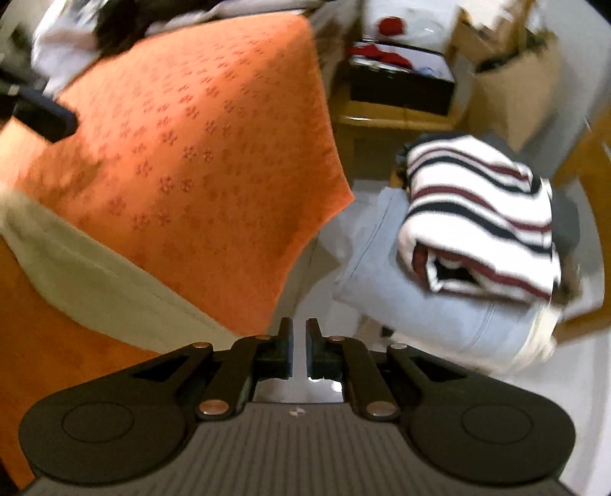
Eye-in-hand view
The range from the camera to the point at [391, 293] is 35.2 cm.
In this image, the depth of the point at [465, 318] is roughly 31.8 cm.
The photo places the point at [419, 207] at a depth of 28.9 cm.
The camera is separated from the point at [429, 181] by 29.9 cm.
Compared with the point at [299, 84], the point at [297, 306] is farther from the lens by 61.4 cm.
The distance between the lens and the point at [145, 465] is 3.4 cm.
